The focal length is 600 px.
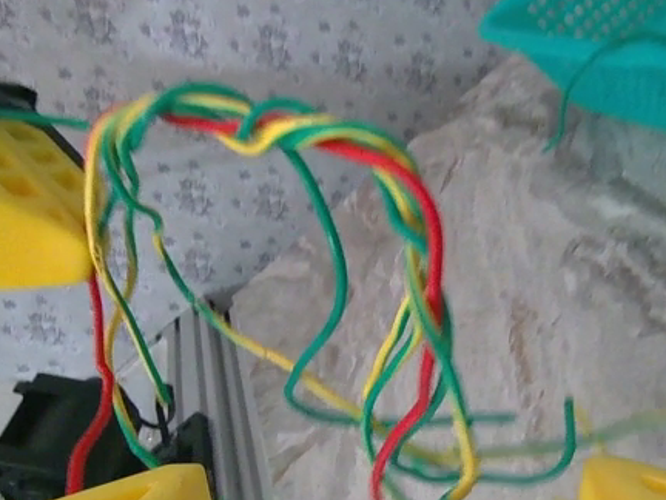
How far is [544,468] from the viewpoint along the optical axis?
303mm

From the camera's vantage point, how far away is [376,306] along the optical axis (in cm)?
49.8

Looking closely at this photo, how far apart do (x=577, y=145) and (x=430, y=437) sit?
259 mm

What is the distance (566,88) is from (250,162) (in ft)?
1.182

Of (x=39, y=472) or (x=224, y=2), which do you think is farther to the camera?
(x=224, y=2)

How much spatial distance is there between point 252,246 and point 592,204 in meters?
0.430

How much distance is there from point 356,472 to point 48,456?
0.624ft

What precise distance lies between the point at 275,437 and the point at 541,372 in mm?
221

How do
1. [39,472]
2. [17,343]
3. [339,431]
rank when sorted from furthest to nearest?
1. [17,343]
2. [339,431]
3. [39,472]

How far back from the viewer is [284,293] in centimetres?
61.3

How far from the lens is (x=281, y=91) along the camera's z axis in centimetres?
66.9

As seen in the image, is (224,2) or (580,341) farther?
(224,2)

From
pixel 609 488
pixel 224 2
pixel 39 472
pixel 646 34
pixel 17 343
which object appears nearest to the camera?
pixel 609 488

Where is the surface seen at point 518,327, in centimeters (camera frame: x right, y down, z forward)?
(12.0, 5.0, 37.9)

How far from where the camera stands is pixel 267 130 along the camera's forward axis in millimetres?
137

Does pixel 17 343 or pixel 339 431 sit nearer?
pixel 339 431

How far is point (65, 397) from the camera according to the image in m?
0.411

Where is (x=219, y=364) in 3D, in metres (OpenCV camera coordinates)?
(-0.111, 0.114, 0.606)

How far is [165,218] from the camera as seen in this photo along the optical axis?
0.696 meters

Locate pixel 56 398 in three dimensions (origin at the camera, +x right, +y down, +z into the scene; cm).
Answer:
(-18.1, 9.8, 41.0)

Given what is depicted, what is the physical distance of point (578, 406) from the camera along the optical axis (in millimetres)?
314

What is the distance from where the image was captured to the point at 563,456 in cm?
29.9

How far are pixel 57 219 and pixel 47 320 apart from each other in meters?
0.582
